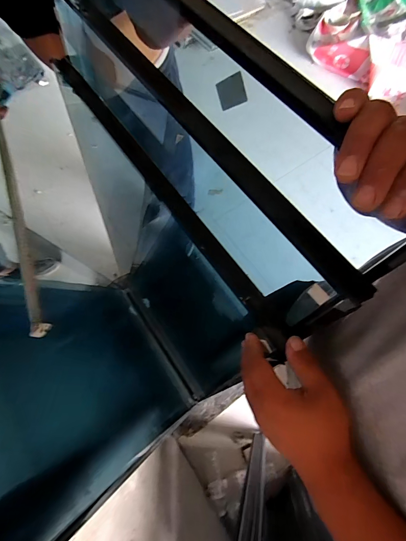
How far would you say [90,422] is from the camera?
1126mm

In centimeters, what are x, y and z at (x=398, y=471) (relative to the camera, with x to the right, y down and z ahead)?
(18.2, 18.7, 26.6)

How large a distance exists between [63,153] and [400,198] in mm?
2224

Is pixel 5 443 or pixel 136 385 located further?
pixel 136 385

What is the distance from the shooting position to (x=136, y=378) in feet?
4.465

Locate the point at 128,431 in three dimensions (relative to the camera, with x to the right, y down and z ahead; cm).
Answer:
(-29.0, 63.1, 116.4)

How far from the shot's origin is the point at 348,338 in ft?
1.050

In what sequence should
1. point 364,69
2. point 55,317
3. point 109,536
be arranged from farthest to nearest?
point 364,69, point 55,317, point 109,536

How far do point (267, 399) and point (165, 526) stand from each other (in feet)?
2.179

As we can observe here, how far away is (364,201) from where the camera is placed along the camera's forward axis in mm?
190

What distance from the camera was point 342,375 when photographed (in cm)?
31.8

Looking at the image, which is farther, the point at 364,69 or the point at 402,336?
the point at 364,69

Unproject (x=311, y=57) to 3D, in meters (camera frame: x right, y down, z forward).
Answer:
(0.875, -1.716, 2.213)

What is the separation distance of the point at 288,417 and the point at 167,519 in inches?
28.10

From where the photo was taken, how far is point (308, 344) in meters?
0.361

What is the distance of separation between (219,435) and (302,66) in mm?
2567

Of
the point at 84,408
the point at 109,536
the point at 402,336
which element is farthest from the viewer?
the point at 84,408

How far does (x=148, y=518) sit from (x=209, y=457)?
0.649 meters

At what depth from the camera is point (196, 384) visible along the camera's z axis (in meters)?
1.364

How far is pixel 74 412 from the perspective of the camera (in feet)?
3.707

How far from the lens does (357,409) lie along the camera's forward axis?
0.986ft

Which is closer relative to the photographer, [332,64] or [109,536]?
[109,536]

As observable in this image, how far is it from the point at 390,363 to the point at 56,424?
1.153m
